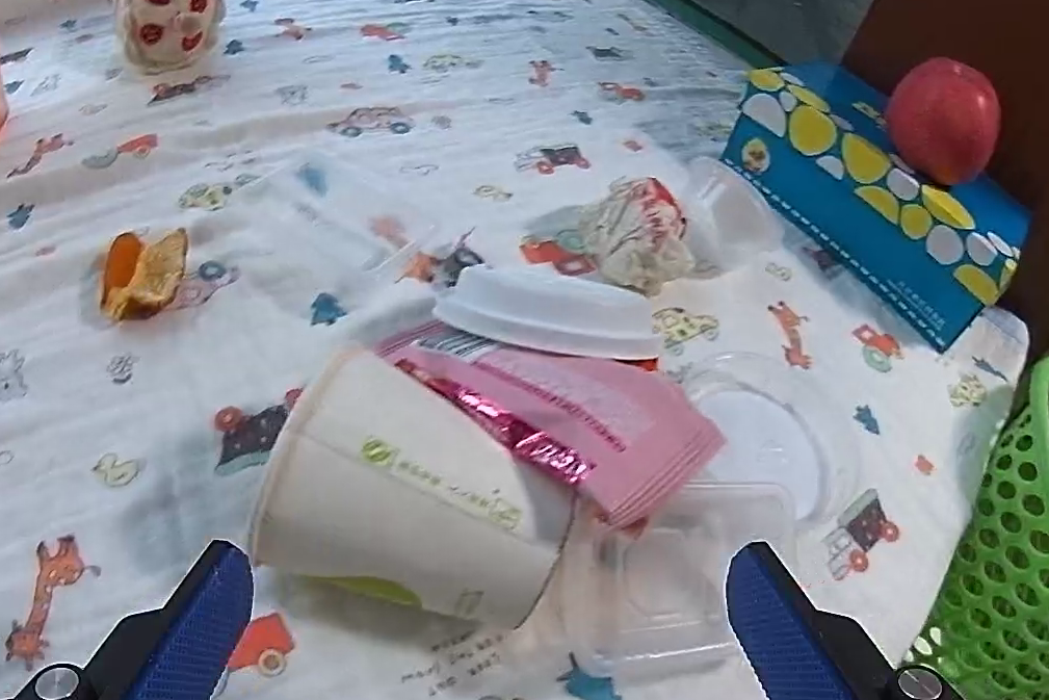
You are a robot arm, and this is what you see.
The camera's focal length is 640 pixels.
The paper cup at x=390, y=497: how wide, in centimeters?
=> Around 8.3 cm across.
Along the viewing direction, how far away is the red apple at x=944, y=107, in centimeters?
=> Depth: 29.8 cm.
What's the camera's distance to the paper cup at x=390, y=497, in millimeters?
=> I'd say 170 mm.
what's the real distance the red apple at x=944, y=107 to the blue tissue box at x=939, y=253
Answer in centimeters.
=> Roughly 9.3 cm.
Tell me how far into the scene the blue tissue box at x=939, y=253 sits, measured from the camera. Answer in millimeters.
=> Roughly 327 mm from the viewpoint.
